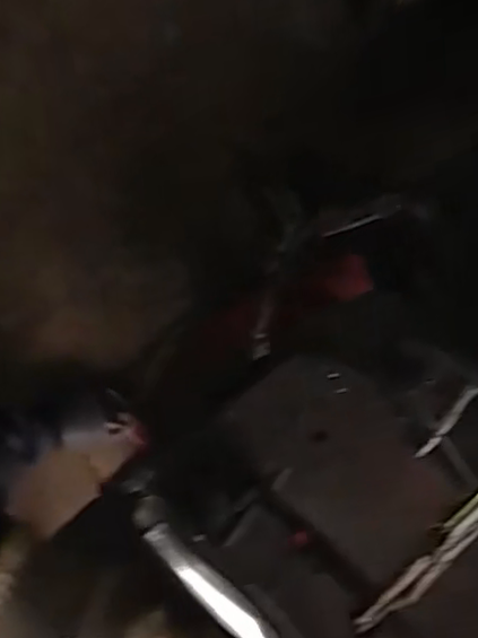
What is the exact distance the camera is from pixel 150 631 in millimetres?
319

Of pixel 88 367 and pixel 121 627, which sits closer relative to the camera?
pixel 121 627

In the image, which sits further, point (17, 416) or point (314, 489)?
point (17, 416)

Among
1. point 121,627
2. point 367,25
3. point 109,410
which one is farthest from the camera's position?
point 367,25

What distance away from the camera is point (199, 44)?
1.480 m

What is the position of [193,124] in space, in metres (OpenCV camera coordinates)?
(-0.091, -0.397, 1.456)

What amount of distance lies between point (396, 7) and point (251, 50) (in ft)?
1.003

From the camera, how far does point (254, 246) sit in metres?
1.320

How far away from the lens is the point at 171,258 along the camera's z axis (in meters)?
1.347

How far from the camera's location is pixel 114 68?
1.472 meters

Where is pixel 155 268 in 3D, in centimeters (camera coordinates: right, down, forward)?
(-15.5, -9.5, 134.4)

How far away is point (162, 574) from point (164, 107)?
1261 mm

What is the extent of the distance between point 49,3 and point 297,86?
21.08 inches

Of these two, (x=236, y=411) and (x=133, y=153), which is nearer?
(x=236, y=411)

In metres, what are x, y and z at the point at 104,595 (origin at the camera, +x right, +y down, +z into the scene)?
(-0.059, 0.122, 0.323)

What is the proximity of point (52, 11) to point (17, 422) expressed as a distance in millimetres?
874

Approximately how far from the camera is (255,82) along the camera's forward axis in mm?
1451

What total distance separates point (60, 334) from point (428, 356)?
0.958 m

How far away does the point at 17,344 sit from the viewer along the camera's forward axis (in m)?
1.312

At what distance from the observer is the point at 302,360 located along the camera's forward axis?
46.5 centimetres

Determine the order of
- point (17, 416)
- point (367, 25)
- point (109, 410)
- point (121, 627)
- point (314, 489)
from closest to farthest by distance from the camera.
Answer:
point (121, 627) → point (314, 489) → point (17, 416) → point (109, 410) → point (367, 25)

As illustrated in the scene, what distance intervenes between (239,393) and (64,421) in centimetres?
86.2

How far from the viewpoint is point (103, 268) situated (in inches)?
53.28
